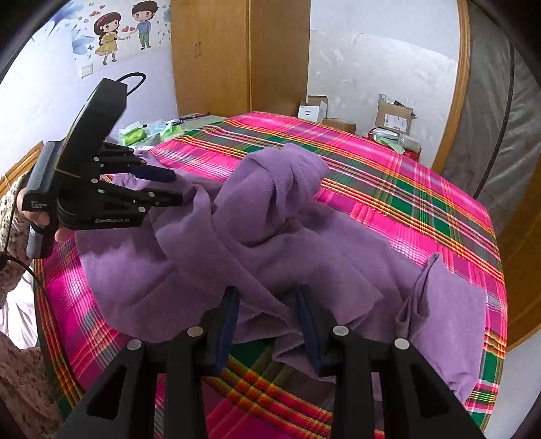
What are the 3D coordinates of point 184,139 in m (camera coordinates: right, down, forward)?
(-0.202, -0.236, 0.432)

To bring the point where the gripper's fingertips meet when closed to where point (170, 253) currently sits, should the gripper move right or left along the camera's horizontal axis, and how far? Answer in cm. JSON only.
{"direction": "left", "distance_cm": 7.8}

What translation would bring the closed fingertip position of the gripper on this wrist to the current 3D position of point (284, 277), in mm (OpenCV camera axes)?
(10, -9, 12)

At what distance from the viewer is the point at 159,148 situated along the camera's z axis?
41.9 centimetres

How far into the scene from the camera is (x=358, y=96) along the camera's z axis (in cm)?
98.2

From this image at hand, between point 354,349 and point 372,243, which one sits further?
point 372,243

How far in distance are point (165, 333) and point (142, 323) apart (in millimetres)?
24

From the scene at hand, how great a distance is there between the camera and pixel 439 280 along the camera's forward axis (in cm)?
14.2

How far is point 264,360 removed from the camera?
0.140 m

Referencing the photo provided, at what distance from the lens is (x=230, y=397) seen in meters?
0.118

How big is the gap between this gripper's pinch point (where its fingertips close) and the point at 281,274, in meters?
0.019

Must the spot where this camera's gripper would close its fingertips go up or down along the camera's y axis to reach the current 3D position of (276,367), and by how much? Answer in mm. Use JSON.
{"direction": "down", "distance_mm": 62}

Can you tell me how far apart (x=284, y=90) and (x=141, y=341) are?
1360 millimetres

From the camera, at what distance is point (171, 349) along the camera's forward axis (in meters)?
0.064

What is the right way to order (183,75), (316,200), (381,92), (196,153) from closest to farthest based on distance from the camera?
(316,200), (196,153), (381,92), (183,75)

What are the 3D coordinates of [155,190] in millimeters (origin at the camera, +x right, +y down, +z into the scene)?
(-115, -47, 186)

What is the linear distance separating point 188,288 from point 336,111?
56.14 inches

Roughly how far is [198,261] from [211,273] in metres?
0.013

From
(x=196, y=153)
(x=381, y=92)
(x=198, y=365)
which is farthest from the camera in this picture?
(x=381, y=92)

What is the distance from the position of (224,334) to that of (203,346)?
0.011 m

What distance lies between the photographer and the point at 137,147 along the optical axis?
0.725 metres

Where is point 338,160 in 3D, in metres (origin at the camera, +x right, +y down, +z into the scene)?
(0.134, -0.147, 0.361)

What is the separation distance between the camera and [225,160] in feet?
1.153

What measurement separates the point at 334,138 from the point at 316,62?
1091 mm

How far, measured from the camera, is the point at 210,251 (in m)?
0.136

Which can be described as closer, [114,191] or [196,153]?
[114,191]

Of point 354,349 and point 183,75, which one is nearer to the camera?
point 354,349
